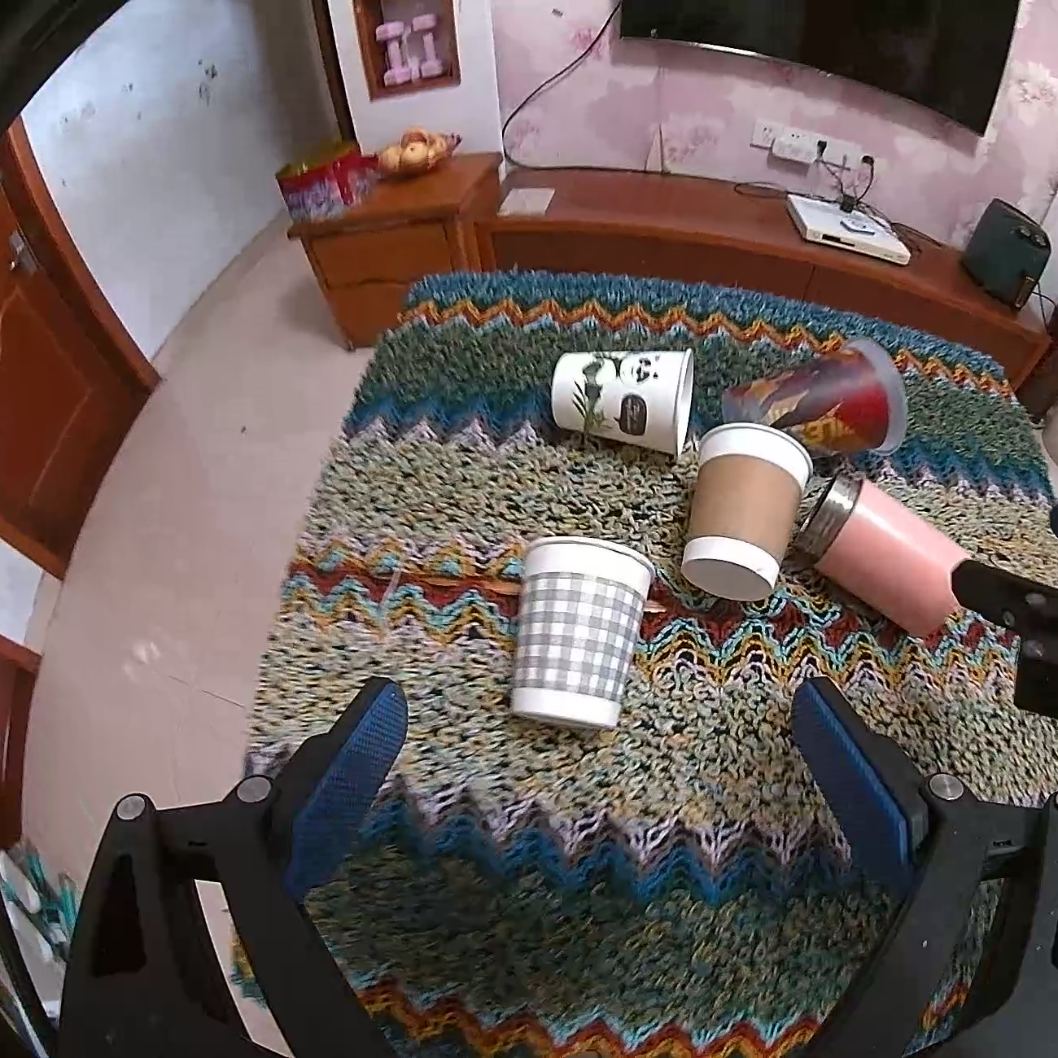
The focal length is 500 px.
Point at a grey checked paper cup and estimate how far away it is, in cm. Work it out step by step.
Pixel: (585, 589)
Endpoints: (558, 723), (594, 540)
Apparent span = sqrt((594 - 558)^2 + (723 - 540)^2) = 187 px
True span: about 8.7 cm
Distance = focal length * true span / apparent span = 500 * 8.7 / 187 = 23.3 cm
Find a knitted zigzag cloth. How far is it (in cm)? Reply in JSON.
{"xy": [649, 887], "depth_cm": 22.1}
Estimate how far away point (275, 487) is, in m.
1.100
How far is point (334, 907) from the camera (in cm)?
20.6
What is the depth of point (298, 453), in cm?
114.7
